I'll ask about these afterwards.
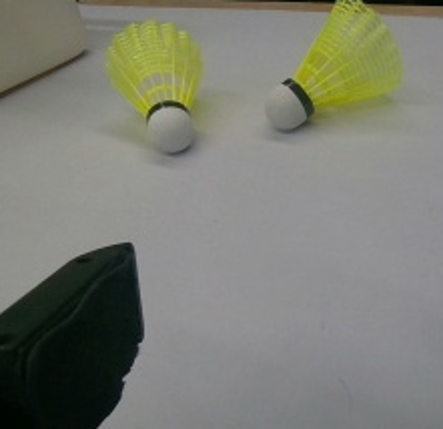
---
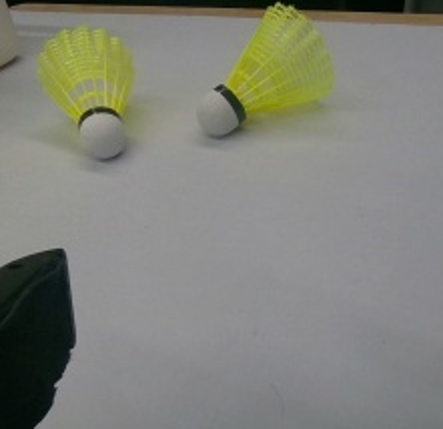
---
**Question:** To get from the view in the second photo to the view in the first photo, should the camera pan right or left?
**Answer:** left

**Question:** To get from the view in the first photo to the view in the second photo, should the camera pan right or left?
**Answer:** right

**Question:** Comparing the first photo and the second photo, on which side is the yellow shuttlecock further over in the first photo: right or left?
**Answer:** right

